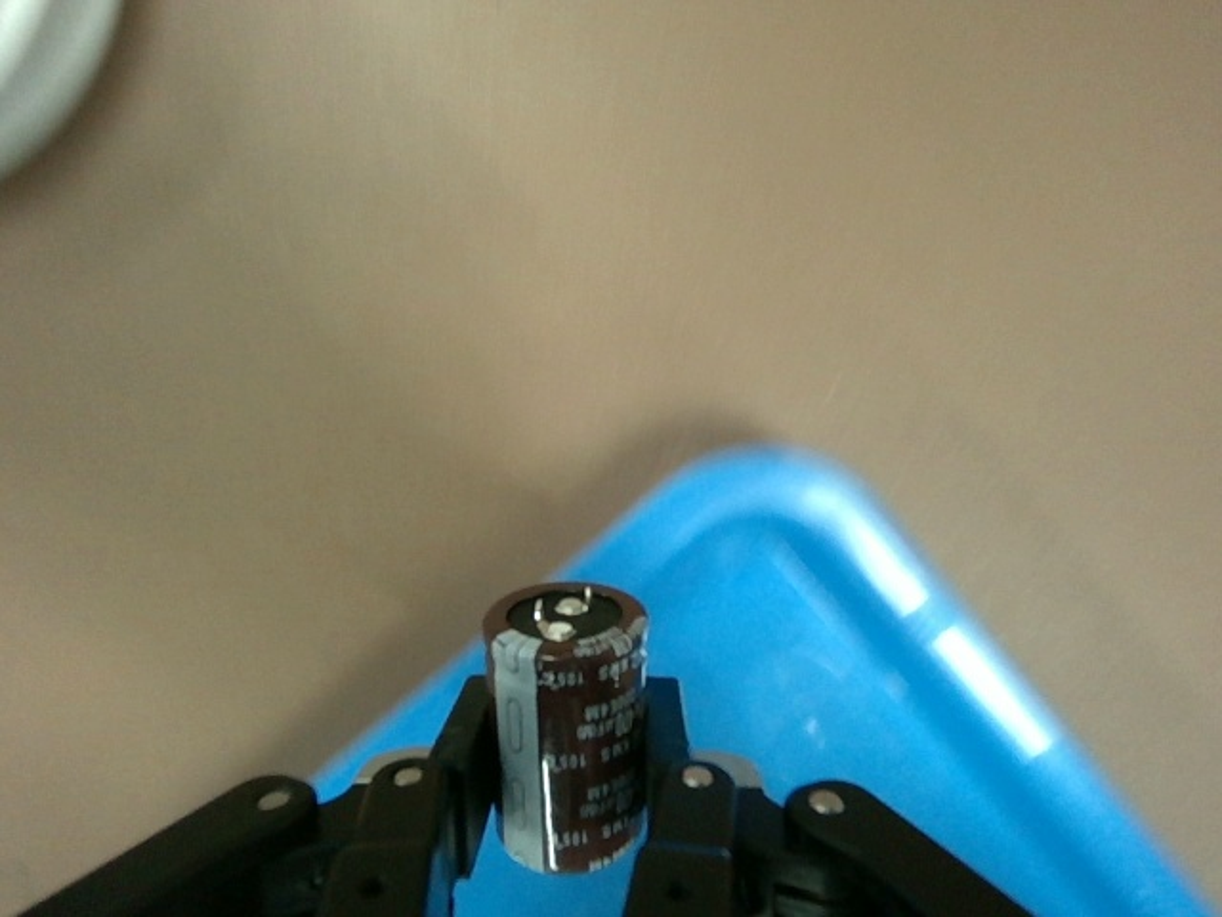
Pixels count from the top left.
Looking through the camera, the capacitor at (x=568, y=726) is about 12.5 centimetres away.
The true length of the capacitor at (x=568, y=726), not its pixel size, is 5.2 centimetres.
The physical width of the capacitor at (x=568, y=726) comes out to 2.6 centimetres.
